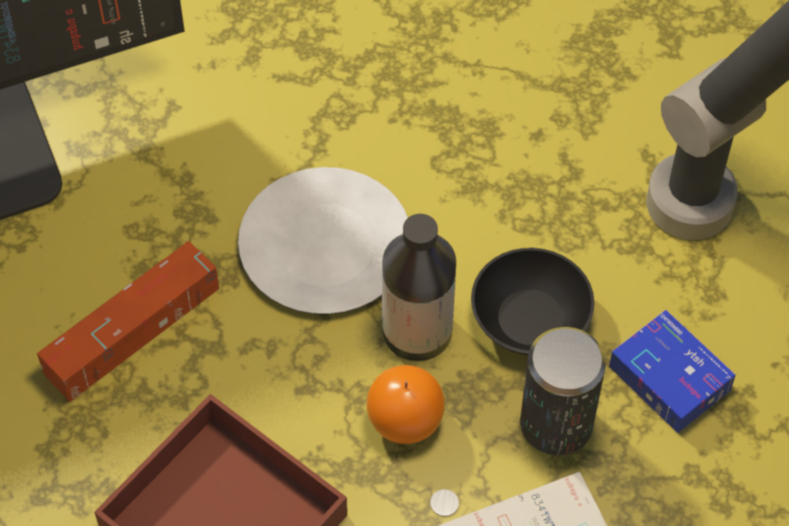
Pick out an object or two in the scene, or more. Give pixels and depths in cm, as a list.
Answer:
- coin [444, 503]: 166.1 cm
- can [561, 390]: 158.6 cm

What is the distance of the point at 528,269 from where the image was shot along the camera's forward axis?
1.77m

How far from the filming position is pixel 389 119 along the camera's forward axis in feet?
6.17

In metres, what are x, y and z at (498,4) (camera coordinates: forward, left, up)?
(1.960, -0.107, 0.267)

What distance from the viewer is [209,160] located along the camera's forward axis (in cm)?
185.5

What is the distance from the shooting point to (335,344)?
174.7 cm

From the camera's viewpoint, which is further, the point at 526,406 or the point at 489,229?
the point at 489,229

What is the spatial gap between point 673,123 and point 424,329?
289 mm

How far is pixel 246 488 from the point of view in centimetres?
166.7

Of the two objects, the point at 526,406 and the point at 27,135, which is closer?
the point at 526,406

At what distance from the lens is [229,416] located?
1670mm

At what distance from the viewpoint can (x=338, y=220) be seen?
1814 mm

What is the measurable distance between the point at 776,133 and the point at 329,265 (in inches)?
18.34

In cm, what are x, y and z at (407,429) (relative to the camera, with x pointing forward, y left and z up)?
(165.0, -1.1, -14.5)

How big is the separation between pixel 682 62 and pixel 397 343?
0.45 metres

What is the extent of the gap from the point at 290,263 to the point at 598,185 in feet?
1.02

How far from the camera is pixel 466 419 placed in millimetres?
1707
